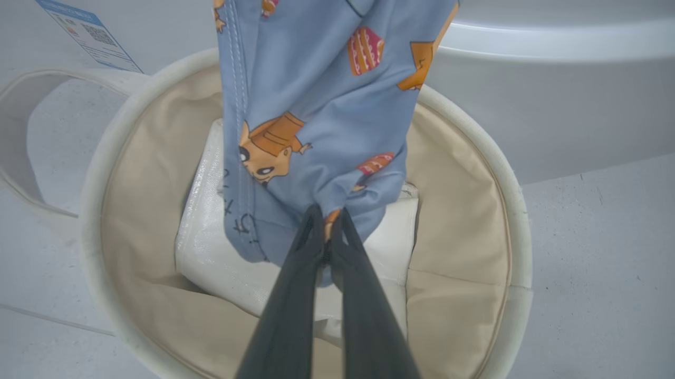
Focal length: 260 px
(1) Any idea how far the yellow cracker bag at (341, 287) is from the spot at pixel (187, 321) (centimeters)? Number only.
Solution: Not in this picture.
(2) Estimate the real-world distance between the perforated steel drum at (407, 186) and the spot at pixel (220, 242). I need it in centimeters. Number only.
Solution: Not found.
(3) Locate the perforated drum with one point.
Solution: No perforated drum in this image.
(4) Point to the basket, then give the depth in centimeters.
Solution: (519, 237), 18.9 cm
